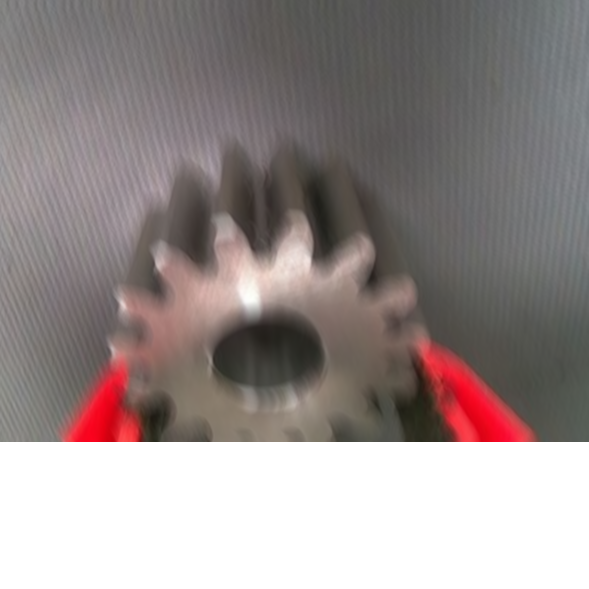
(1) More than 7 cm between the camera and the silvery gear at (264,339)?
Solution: yes
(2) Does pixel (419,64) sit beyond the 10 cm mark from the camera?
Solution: no
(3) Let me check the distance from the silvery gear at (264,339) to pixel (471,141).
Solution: A string stretched from the silvery gear at (264,339) to pixel (471,141) would measure 4.3 cm.
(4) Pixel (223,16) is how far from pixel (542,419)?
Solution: The straight-line distance between pixel (542,419) and pixel (223,16) is 9.9 cm.
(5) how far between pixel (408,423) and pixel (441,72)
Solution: Going straight from pixel (408,423) to pixel (441,72) covers 5.2 cm.
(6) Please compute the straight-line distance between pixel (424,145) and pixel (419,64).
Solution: The segment joining pixel (424,145) and pixel (419,64) has a length of 1.2 cm.
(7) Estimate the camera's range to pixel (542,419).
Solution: The photo places pixel (542,419) at a depth of 12.0 cm.
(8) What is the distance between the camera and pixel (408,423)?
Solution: Pixel (408,423) lies at roughly 8.8 cm from the camera.
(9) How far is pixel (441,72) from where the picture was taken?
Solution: The estimated depth of pixel (441,72) from the camera is 8.4 cm.
